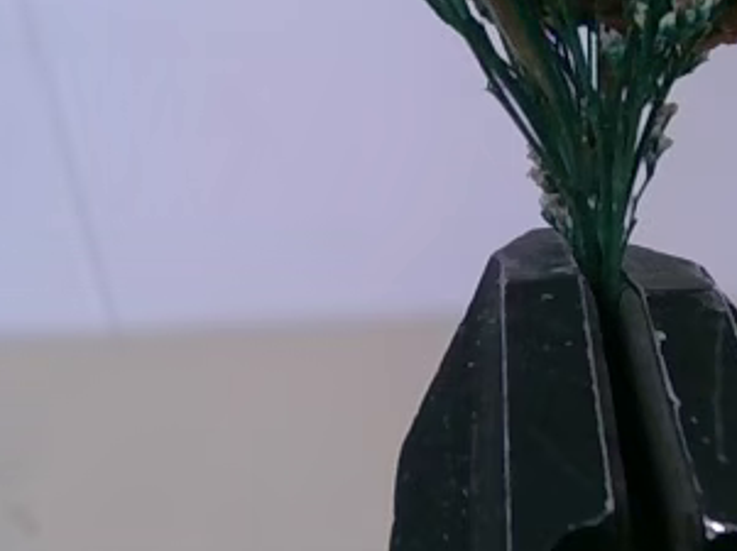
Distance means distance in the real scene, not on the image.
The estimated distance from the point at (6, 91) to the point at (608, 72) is 76.6 cm.
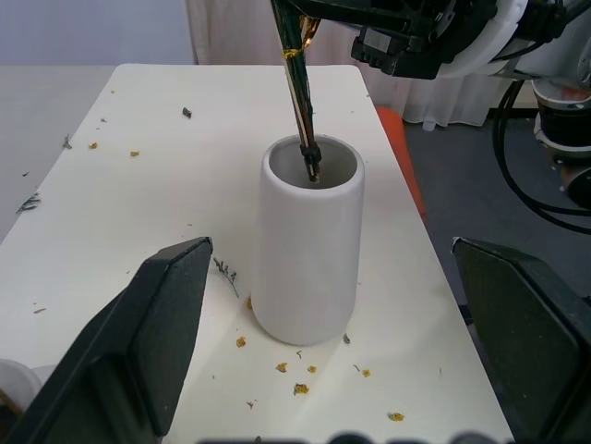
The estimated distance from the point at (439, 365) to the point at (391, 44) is 21.6 cm.
